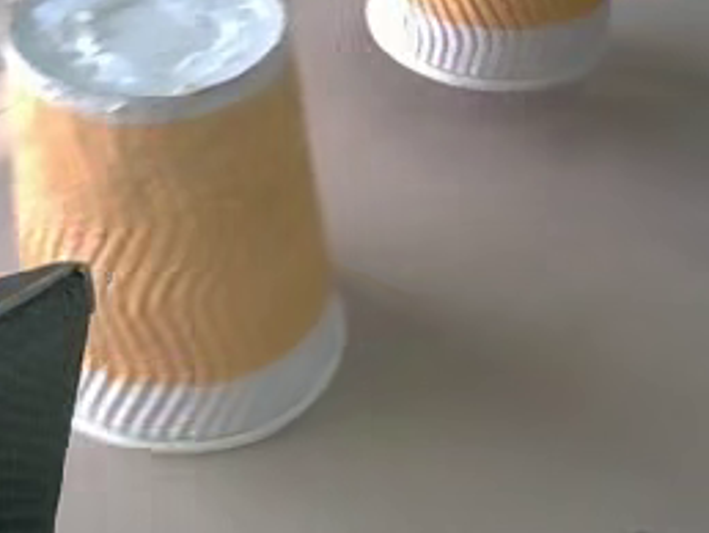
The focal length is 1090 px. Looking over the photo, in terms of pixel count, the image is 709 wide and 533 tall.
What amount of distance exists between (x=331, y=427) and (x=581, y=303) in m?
0.072

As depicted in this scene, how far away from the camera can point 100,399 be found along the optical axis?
9.04 inches

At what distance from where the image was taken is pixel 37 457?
8.6 cm

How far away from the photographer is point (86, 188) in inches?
7.96

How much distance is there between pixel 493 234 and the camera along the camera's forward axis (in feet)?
0.926

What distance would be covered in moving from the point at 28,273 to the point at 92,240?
116 millimetres

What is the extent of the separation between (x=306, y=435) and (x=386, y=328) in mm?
36

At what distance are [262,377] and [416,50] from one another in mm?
134

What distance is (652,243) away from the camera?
0.919 feet

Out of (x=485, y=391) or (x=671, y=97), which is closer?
(x=485, y=391)

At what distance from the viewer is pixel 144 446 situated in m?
0.230

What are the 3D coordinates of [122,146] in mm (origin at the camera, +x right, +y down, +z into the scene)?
(-42, -22, 197)

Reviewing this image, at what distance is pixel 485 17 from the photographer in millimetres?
309

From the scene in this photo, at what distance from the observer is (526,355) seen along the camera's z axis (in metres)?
0.253

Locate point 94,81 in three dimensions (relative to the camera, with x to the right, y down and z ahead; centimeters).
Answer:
(-4.6, -3.3, 19.3)

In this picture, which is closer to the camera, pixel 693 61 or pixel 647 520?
pixel 647 520

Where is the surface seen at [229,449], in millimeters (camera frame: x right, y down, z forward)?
(-26, 39, 231)

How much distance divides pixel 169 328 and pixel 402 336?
0.060m

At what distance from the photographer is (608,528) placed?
0.220 metres

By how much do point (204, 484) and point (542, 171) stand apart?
0.133m

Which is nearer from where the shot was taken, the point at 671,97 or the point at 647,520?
the point at 647,520
